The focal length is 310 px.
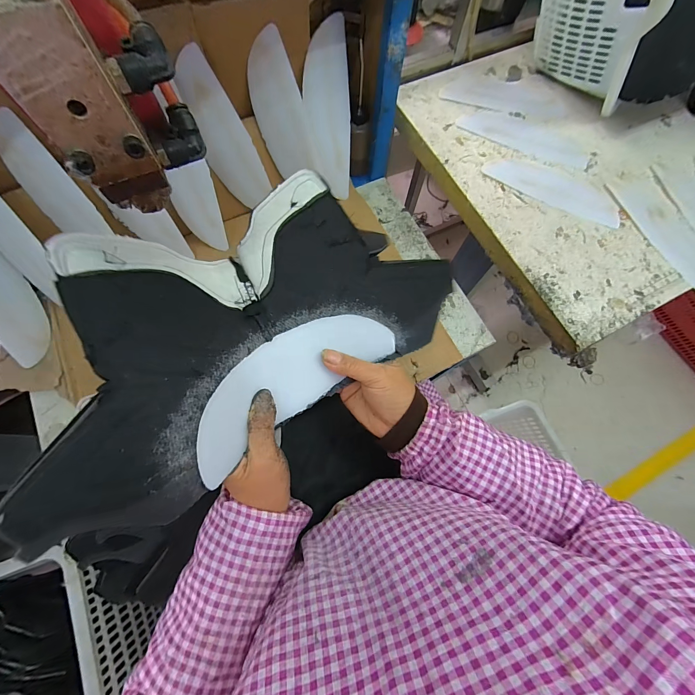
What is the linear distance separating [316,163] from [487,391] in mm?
970

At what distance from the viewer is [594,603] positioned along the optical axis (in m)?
0.17

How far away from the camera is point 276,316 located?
0.29 meters

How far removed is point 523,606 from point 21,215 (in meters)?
0.64

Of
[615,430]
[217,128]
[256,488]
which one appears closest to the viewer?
[256,488]

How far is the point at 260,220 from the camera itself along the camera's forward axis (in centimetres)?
28.7

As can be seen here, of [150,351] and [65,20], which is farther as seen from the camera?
[150,351]

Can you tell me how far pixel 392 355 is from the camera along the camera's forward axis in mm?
308

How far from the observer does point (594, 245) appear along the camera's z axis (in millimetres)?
465

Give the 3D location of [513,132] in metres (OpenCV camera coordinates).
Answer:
(0.287, -0.373, 0.529)

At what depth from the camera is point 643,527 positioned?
0.25 metres

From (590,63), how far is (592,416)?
116.7cm

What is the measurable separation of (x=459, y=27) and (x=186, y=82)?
1.575 feet

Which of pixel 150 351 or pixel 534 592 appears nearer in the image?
pixel 534 592

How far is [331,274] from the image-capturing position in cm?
29.8

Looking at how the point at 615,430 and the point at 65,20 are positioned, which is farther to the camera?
the point at 615,430

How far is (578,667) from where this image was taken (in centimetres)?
14.7

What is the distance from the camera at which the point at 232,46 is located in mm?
366

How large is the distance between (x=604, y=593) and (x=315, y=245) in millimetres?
315

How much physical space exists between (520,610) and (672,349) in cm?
159.6

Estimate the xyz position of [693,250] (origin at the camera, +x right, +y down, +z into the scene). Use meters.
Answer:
(0.534, -0.150, 0.471)

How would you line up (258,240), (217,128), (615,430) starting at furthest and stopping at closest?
(615,430) → (217,128) → (258,240)

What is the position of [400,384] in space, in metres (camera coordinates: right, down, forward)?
(0.051, 0.035, 0.292)
